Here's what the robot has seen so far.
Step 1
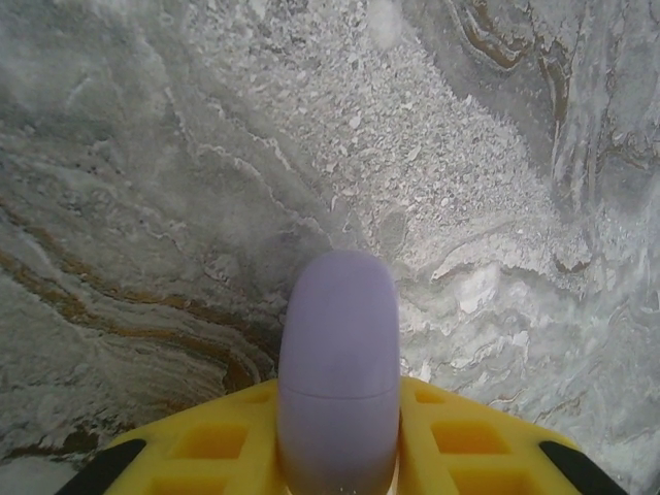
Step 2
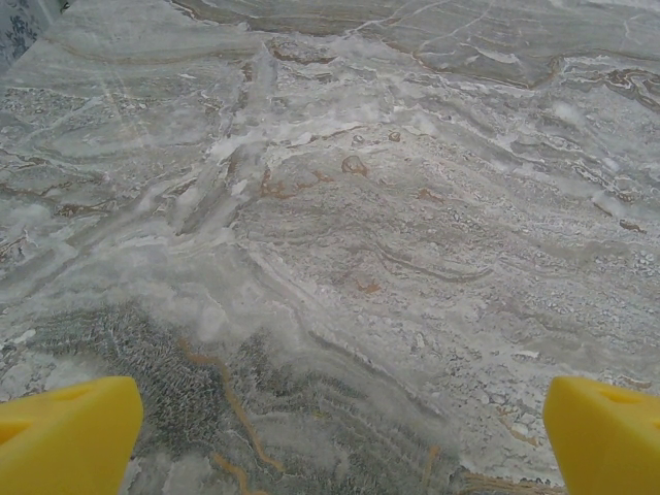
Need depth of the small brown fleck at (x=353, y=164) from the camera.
21.8 cm

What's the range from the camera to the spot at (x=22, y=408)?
7.5 cm

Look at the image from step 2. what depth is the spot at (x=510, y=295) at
17.1 cm

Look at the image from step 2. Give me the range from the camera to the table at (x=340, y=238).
18.9 cm

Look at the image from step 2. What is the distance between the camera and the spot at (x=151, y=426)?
14.0 cm

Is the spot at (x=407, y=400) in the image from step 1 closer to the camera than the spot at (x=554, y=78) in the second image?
yes

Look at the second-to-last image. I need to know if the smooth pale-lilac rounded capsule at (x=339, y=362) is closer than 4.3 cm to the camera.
no

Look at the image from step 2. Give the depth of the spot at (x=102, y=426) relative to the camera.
8.0 cm

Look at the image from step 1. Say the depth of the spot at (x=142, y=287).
7.8 cm

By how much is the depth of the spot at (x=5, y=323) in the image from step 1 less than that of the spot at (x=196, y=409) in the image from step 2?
7.7 cm

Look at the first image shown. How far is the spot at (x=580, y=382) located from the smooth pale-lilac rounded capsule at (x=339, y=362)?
20.7 cm

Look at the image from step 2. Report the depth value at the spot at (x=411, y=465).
13.3 cm

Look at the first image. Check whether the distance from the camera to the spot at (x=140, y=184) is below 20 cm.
yes

